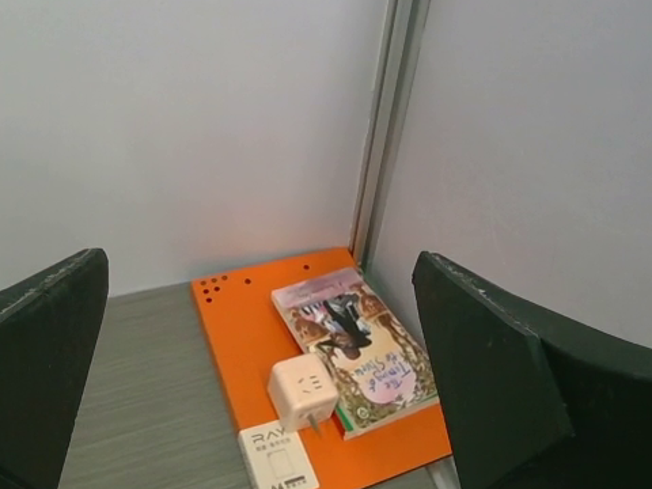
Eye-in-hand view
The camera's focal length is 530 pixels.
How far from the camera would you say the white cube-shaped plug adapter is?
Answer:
Roughly 55.0 centimeters.
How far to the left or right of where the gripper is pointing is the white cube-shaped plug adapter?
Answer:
3.9 centimeters to the right.
